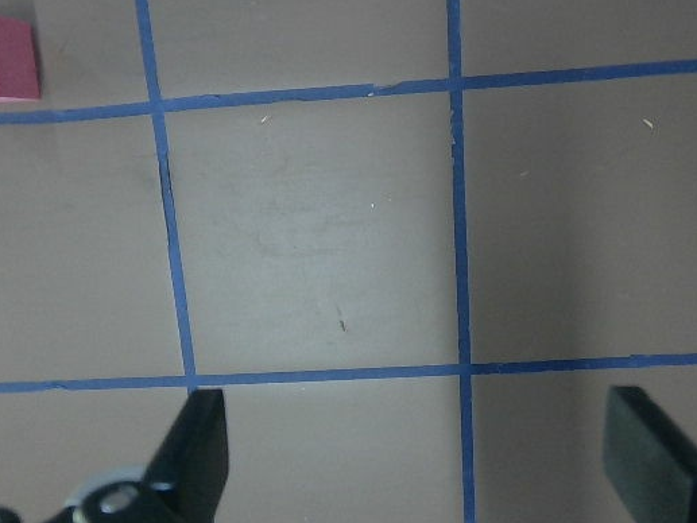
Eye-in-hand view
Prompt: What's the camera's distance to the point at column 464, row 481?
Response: 567 millimeters.

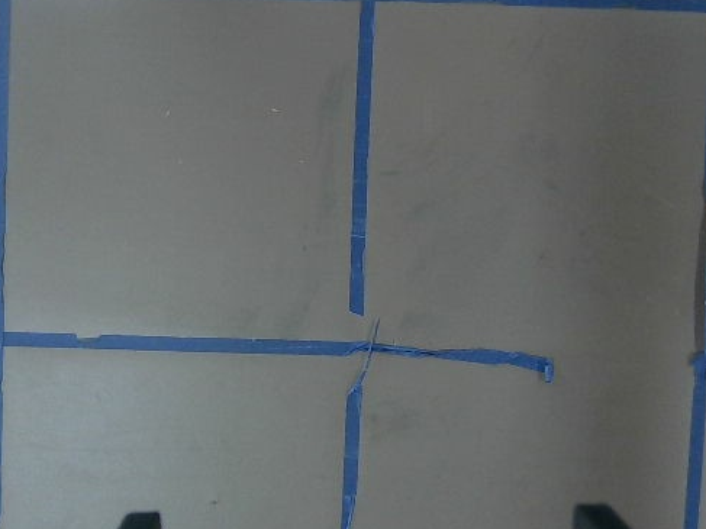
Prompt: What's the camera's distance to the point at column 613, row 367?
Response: 468 millimeters.

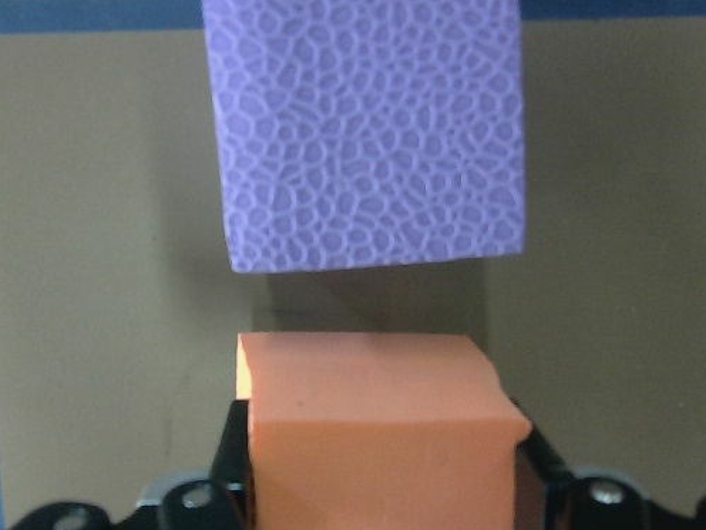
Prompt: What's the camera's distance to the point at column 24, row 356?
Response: 196 millimeters.

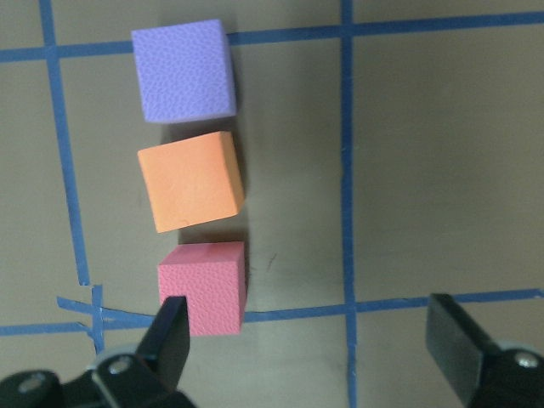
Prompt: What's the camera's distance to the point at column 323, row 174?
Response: 341 millimeters.

